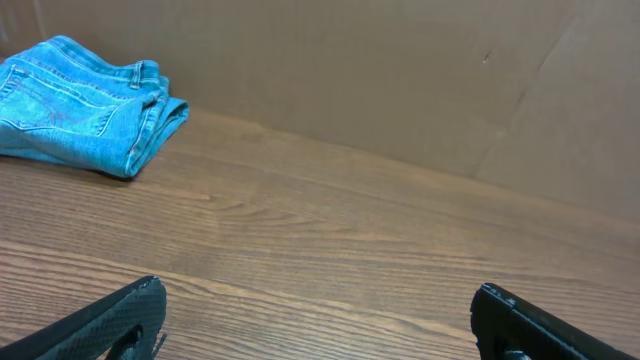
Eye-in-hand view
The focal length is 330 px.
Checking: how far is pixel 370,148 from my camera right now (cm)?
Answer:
Roughly 63.0 cm from the viewpoint.
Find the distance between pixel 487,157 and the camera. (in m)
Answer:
Roughly 0.639 m from the viewpoint.
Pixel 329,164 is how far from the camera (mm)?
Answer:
Roughly 544 mm.
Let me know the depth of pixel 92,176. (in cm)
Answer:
Maybe 36.0 cm.
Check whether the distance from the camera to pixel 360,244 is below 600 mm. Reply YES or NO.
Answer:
YES
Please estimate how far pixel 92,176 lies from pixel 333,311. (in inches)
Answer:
Straight line: 11.9 in.
